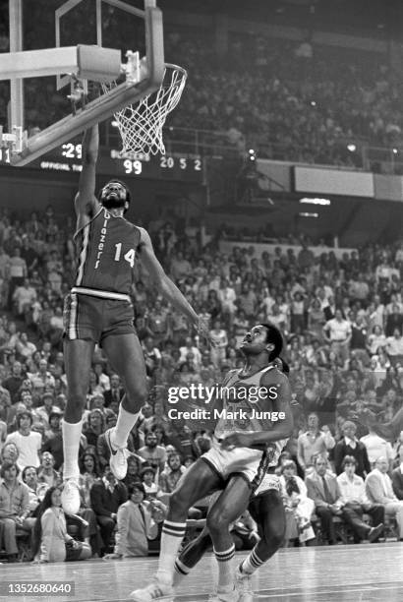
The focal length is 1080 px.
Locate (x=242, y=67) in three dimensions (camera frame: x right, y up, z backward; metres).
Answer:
(1.22, 6.97, -32.16)

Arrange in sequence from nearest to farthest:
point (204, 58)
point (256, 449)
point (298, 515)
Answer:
point (256, 449) < point (298, 515) < point (204, 58)

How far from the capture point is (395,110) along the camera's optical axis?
32125 mm

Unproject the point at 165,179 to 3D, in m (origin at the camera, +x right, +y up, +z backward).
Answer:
(-0.87, 2.96, -26.22)

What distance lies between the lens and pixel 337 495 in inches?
633

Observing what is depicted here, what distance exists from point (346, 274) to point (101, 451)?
45.7 feet

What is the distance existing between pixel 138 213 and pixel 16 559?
15046 mm

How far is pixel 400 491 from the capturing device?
1658 cm

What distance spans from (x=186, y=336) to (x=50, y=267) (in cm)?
379

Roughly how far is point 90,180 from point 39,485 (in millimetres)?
7286

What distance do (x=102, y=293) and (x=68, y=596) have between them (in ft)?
8.62

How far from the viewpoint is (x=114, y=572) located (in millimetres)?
11438

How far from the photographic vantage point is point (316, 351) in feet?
72.5

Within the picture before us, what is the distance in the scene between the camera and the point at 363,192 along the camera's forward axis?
1158 inches

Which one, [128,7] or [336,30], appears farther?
[336,30]

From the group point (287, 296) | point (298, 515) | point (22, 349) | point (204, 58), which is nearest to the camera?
point (298, 515)

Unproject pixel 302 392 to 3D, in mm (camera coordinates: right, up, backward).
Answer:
(1648, -1503, -17609)

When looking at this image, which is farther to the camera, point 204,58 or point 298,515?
point 204,58

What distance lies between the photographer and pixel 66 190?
2734 centimetres

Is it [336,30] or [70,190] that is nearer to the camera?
[70,190]

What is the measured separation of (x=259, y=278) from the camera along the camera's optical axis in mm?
25703

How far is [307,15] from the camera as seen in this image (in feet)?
113

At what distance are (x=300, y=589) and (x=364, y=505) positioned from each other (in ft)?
22.9
